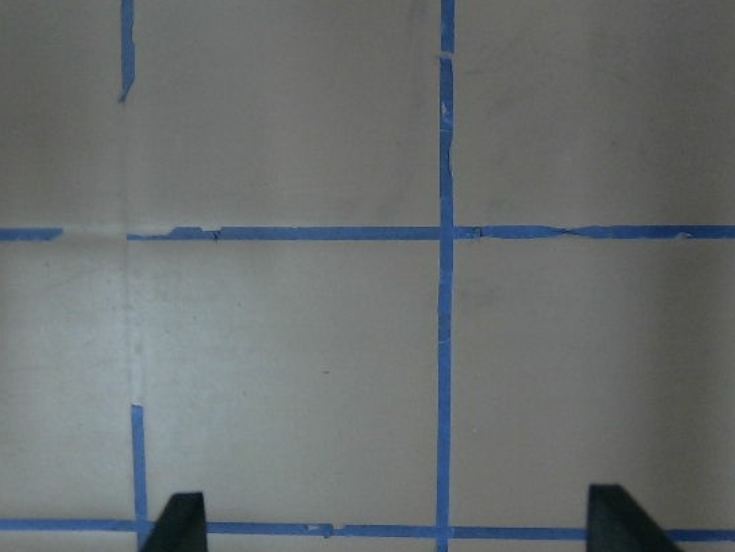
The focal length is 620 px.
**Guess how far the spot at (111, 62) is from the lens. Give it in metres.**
0.476

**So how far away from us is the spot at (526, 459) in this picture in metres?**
0.500

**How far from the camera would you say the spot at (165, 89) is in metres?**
0.478

